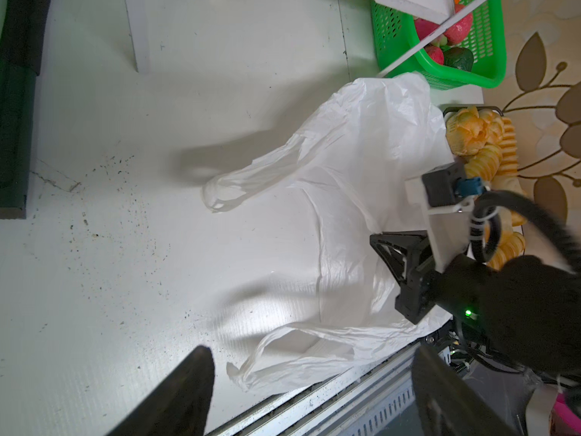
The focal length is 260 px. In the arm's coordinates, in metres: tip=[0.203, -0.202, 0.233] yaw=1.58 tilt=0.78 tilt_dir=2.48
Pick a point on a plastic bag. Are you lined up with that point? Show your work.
Plastic bag: at (339, 170)
Spot straight below the gripper: (206, 286)
Gap right in the image: about 0.167 m
Gap up in the image: about 0.142 m
Image right, in the arm's axes = (cos(yaw), sin(yaw)) = (cos(1.58), sin(1.58)) = (-0.009, 1.000)
Image up, in the arm's axes = (-sin(yaw), cos(yaw)) = (-1.000, -0.009)
Move = gap right * image right + gap up * image up = 0.167 * (-0.009, 1.000) + 0.142 * (-1.000, -0.009) = (-0.144, 0.166) m
New position = tip + move = (0.203, -0.202) + (-0.144, 0.166) = (0.059, -0.036) m
Length of the move = sqrt((-0.144)^2 + 0.166^2) = 0.220 m
Lined up (within 0.02 m)? 0.220 >= 0.02, so no
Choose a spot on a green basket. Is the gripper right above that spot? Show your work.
Green basket: at (395, 31)
Spot straight below the gripper: (206, 286)
Gap right in the image: about 0.232 m
Gap up in the image: about 0.333 m
Image right, in the arm's axes = (cos(yaw), sin(yaw)) = (cos(1.58), sin(1.58)) = (-0.009, 1.000)
Image up, in the arm's axes = (-sin(yaw), cos(yaw)) = (-1.000, -0.009)
Move = gap right * image right + gap up * image up = 0.232 * (-0.009, 1.000) + 0.333 * (-1.000, -0.009) = (-0.335, 0.229) m
New position = tip + move = (0.203, -0.202) + (-0.335, 0.229) = (-0.132, 0.027) m
Length of the move = sqrt((-0.335)^2 + 0.229^2) = 0.406 m
Lined up (within 0.02 m)? 0.406 >= 0.02, so no
